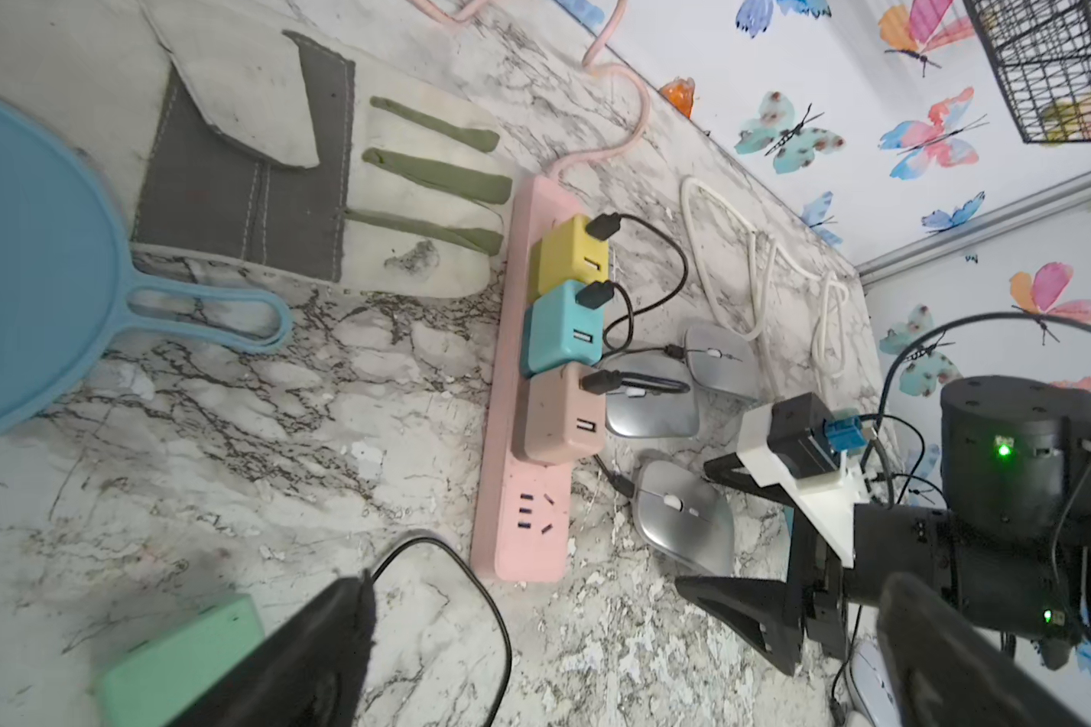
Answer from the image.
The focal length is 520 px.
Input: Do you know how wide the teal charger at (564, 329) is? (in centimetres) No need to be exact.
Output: approximately 4 centimetres
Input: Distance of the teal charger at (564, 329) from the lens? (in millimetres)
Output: approximately 257 millimetres
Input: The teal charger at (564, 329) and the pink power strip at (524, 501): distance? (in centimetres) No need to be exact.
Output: approximately 9 centimetres
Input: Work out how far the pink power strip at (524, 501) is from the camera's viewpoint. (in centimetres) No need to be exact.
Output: approximately 26 centimetres
